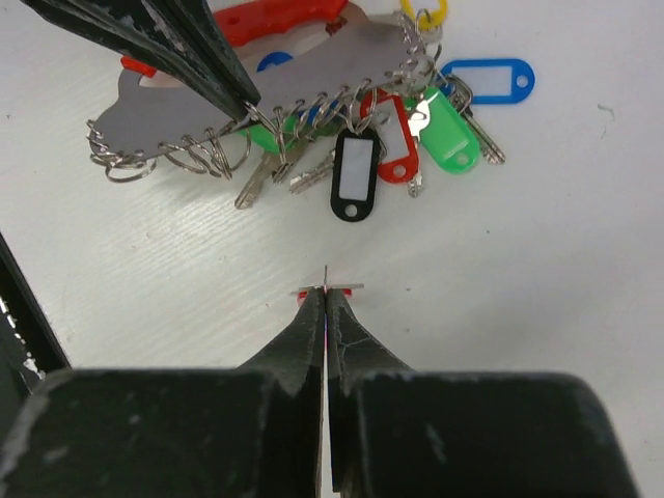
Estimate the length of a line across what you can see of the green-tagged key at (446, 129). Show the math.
Actual size: about 2.3 cm
Edge pixels: (425, 146), (462, 118)
Apparent size = sqrt((462 - 425)^2 + (146 - 118)^2) = 46 px
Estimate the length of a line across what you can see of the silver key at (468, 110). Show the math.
Actual size: about 5.0 cm
Edge pixels: (450, 75), (495, 163)
Apparent size = sqrt((495 - 450)^2 + (163 - 75)^2) = 99 px
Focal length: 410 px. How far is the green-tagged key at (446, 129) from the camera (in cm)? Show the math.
Depth = focal length * actual size / apparent size = 410 * 2.3 / 46 = 20.5 cm
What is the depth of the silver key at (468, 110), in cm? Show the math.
Depth = focal length * actual size / apparent size = 410 * 5.0 / 99 = 20.7 cm
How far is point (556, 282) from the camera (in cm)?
20.1
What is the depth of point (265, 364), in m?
0.079
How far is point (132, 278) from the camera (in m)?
0.209
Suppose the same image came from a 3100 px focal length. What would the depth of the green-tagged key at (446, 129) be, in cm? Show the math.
Depth = focal length * actual size / apparent size = 3100 * 2.3 / 46 = 155.0 cm
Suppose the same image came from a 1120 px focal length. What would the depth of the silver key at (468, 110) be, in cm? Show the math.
Depth = focal length * actual size / apparent size = 1120 * 5.0 / 99 = 56.6 cm
